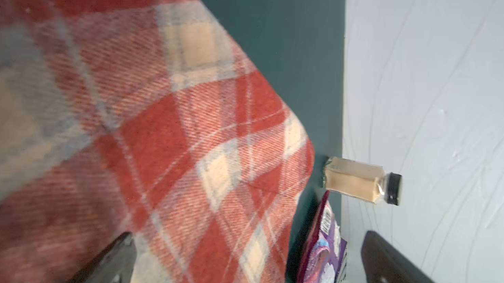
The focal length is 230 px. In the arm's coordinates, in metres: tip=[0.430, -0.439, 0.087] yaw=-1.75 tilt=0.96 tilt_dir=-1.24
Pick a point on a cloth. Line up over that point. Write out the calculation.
Cloth: pixel (106, 121)
Spot straight below the gripper: (176, 217)
Gap right in the picture: about -0.034 m
Gap up in the picture: about 0.051 m
Picture right, in the arm's axes = (cos(yaw), sin(yaw)) = (cos(-1.75), sin(-1.75)) = (-0.178, -0.984)
Picture up, in the arm's axes = (-sin(yaw), cos(yaw)) = (0.984, -0.178)
Move = gap right * picture right + gap up * picture up = -0.034 * (-0.178, -0.984) + 0.051 * (0.984, -0.178) = (0.056, 0.024) m
Goal = tip + move = (0.430, -0.439) + (0.056, 0.024) = (0.486, -0.415) m
Distance to move = sqrt(0.056^2 + 0.024^2) = 0.061 m
Lined up before the move (within 0.02 m)? 0.061 >= 0.02, so no
